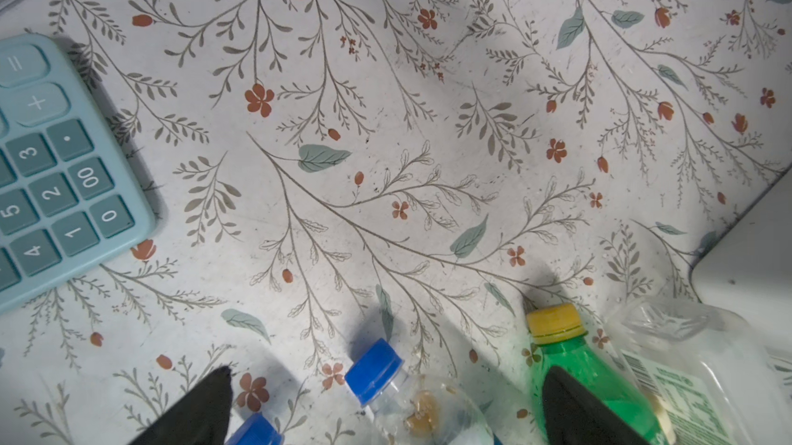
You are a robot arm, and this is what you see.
If the gripper sweeps from the far right of the camera view to the far left, does it pass the green bottle at 554,324 after or before passing its current position?
before
Which way do you tap the green bottle at 554,324, left or right in this view, to open the gap between it and the teal calculator at 44,208?
right
